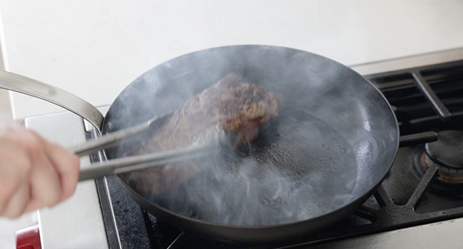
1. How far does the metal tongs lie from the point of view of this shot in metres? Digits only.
0.644
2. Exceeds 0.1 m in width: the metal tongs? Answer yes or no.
No
